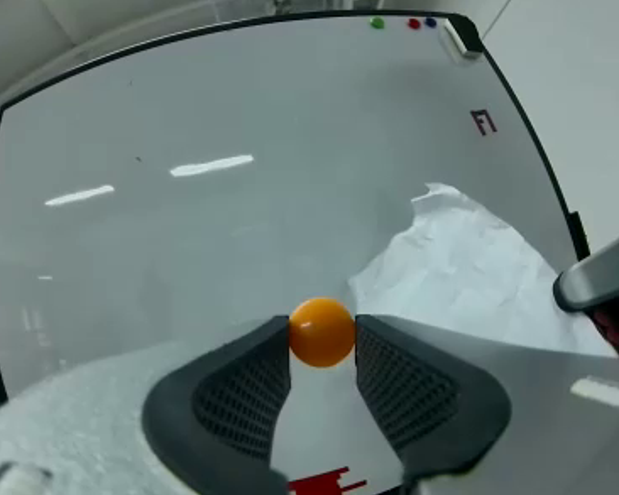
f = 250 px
(1) what is distance between the small orange ball at (320, 331) and the surface at (290, 222)
No need to be exact. Tell me briefly.
Solution: 0.27 metres or so.
(2) Report the depth value at the small orange ball at (320, 331). No need to be exact. Tell me briefly.
Solution: 0.11 metres, roughly.
(3) Of the surface at (290, 222) and the surface at (410, 34), which is a longer way from the camera? Answer in a sentence.
Solution: The surface at (410, 34) is further.
(4) Along the camera's viewing axis, how much farther is the surface at (408, 78) than the surface at (369, 333)? No need to be exact. Answer in a sentence.
Solution: The surface at (408, 78) is farther by 0.31 metres.
(5) How far away from the viewer does the surface at (405, 16) sit? No need to be exact. Tell me briefly.
Solution: Approximately 0.42 metres.
